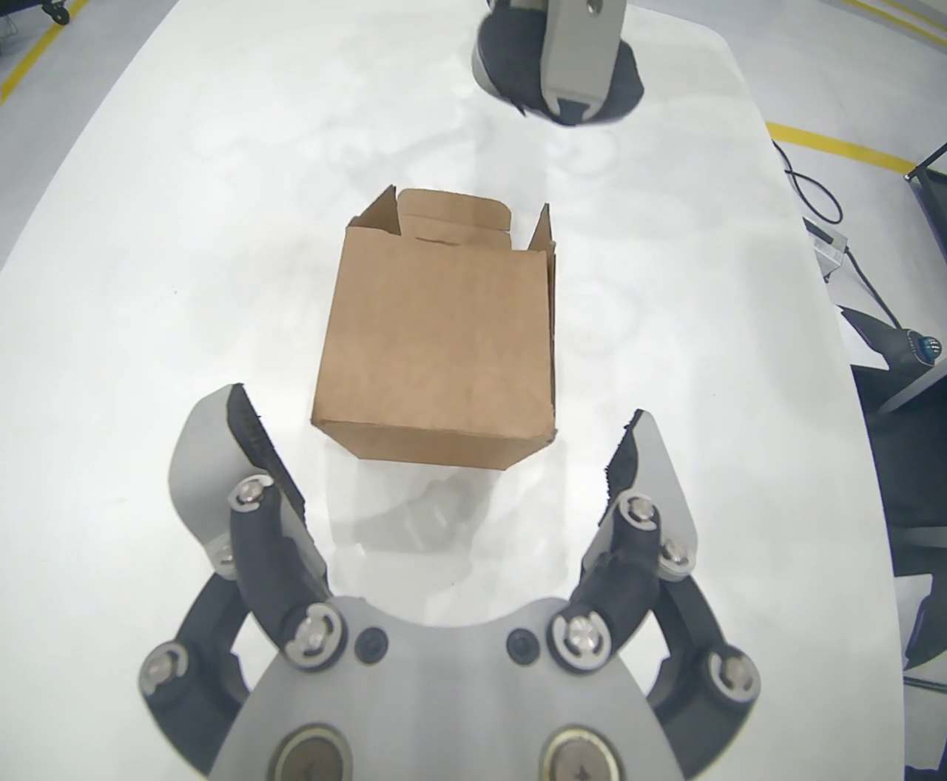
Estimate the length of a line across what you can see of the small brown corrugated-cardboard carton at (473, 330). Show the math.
Physical span ~ 8.1 cm
Edge pixels: (329, 318), (554, 338)
Span in pixels = sqrt((554 - 329)**2 + (338 - 318)**2) = 226 px
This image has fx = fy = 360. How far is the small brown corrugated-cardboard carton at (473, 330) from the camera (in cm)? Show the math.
Depth = focal length * physical span / span in pixels = 360 * 8.1 / 226 = 12.9 cm
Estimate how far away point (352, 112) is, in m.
0.27
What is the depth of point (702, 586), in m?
0.18
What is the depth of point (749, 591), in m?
0.18
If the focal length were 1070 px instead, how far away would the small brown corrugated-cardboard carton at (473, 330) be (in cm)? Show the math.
Depth = focal length * physical span / span in pixels = 1070 * 8.1 / 226 = 38.3 cm
